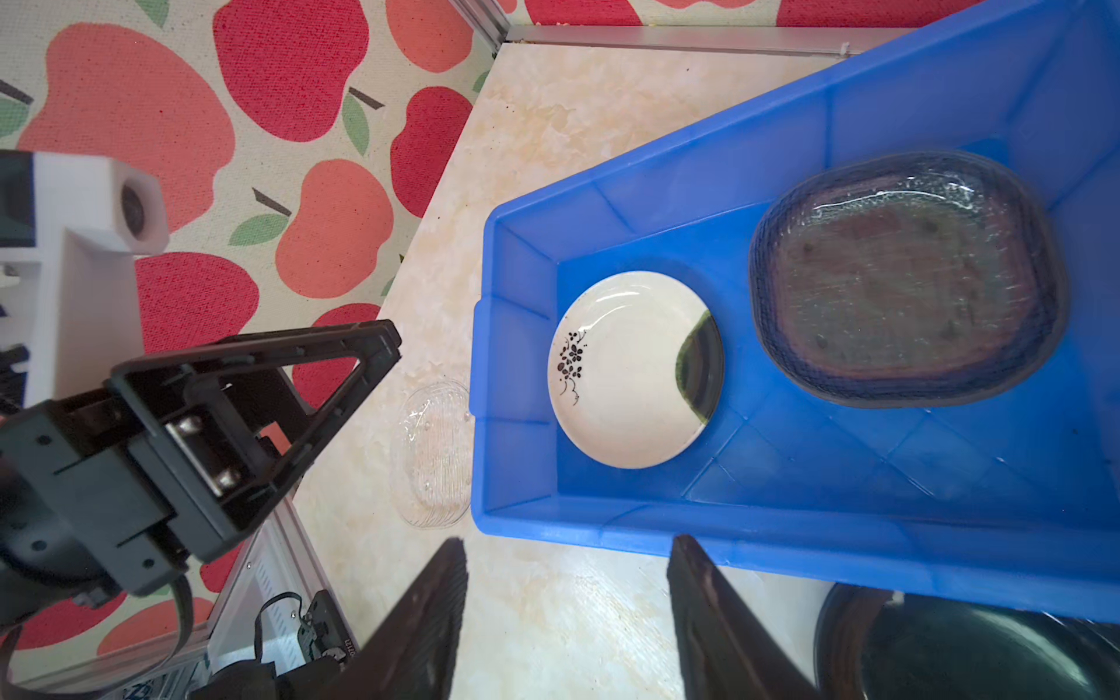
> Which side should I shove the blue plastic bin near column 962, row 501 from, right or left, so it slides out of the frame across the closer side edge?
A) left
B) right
A
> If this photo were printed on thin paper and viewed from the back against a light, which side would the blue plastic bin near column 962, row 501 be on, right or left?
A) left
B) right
A
